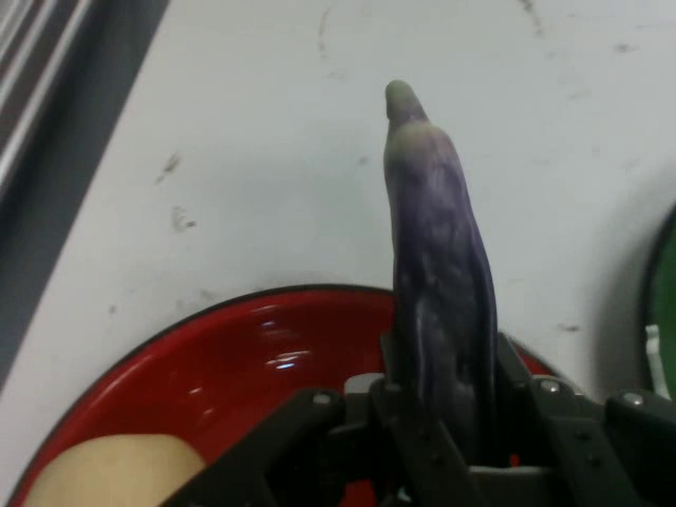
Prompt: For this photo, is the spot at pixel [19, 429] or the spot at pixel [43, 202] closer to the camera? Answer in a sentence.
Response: Of the spot at pixel [43, 202] and the spot at pixel [19, 429], the one nearer the lens is the spot at pixel [19, 429].

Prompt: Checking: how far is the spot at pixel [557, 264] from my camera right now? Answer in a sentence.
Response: In camera coordinates, the spot at pixel [557, 264] has a depth of 28.8 cm.

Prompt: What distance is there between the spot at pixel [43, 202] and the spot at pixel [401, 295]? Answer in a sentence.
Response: distance from the spot at pixel [43, 202] to the spot at pixel [401, 295] is roughly 27.2 cm

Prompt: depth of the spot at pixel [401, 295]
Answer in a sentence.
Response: The photo places the spot at pixel [401, 295] at a depth of 15.9 cm.

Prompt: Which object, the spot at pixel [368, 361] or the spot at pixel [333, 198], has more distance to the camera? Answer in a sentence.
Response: Between the spot at pixel [368, 361] and the spot at pixel [333, 198], the object deeper in the scene is the spot at pixel [333, 198].

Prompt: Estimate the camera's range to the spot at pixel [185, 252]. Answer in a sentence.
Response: The spot at pixel [185, 252] sits 31.9 cm from the camera.

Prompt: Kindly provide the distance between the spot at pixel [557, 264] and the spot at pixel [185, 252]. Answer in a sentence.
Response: Between the spot at pixel [557, 264] and the spot at pixel [185, 252], the distance is 17.7 cm.

